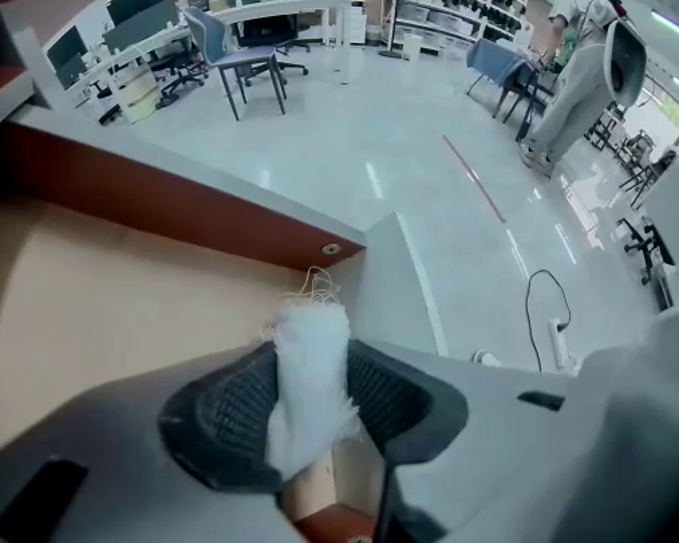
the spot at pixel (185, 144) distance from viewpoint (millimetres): 982
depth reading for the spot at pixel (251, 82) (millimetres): 1448
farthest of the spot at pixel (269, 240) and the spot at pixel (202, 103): spot at pixel (202, 103)
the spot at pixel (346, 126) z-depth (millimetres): 1117
